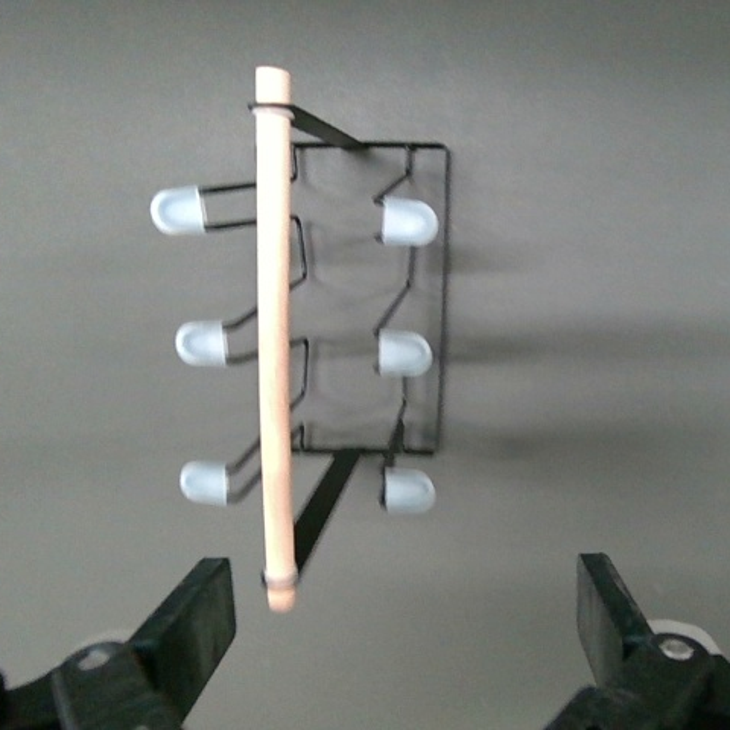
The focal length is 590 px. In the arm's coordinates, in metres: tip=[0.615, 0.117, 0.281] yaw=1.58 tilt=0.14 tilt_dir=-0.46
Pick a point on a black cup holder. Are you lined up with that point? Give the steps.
Black cup holder: at (341, 304)
Going straight down, the gripper lands at: (453, 374)
Offset right in the image ~ -0.082 m
Offset up in the image ~ 0.054 m
Image right, in the arm's axes = (cos(yaw), sin(yaw)) = (cos(1.58), sin(1.58)) = (-0.009, 1.000)
Image up, in the arm's axes = (-sin(yaw), cos(yaw)) = (-1.000, -0.009)
Move = offset right * image right + offset up * image up = -0.082 * (-0.009, 1.000) + 0.054 * (-1.000, -0.009) = (-0.053, -0.082) m
New position = tip + move = (0.615, 0.117) + (-0.053, -0.082) = (0.562, 0.035) m
Distance to move = sqrt((-0.053)**2 + (-0.082)**2) = 0.098 m
Lined up (within 0.02 m)? 0.098 >= 0.02, so no
